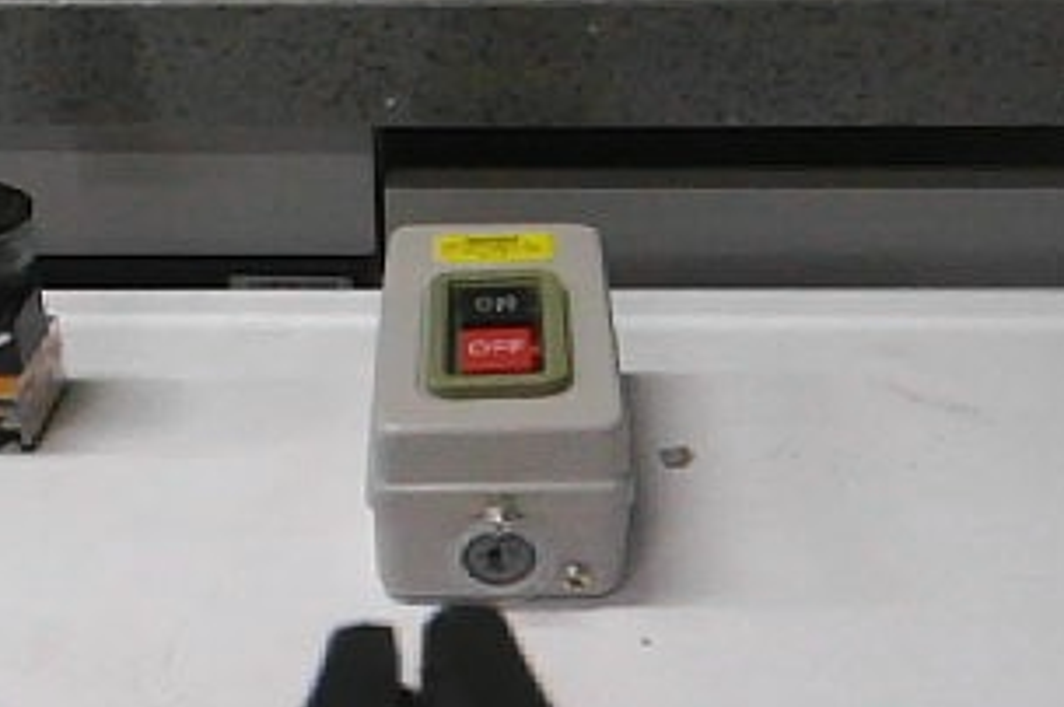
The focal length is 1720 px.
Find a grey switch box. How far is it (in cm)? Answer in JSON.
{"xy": [502, 425], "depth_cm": 37.5}
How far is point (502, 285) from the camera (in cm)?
42.4
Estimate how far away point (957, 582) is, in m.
0.401
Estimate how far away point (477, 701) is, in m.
0.098
